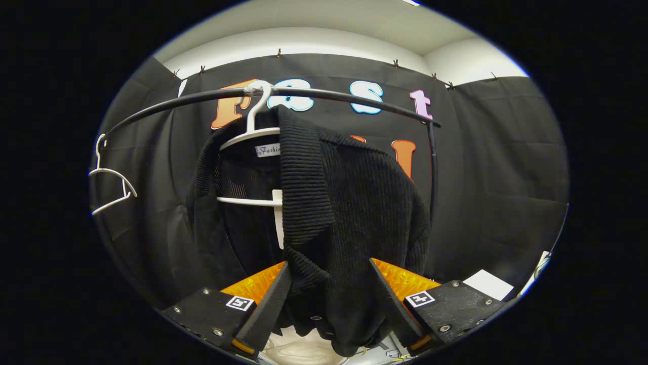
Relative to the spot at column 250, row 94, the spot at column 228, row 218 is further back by 51 millimeters.
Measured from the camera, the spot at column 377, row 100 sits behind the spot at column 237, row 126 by 604 millimeters.
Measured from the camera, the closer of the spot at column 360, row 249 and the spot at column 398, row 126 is the spot at column 360, row 249.
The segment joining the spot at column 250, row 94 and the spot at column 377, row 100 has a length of 860 millimeters.
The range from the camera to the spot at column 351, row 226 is 153 millimeters.
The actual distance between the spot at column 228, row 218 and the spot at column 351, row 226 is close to 207 millimeters.
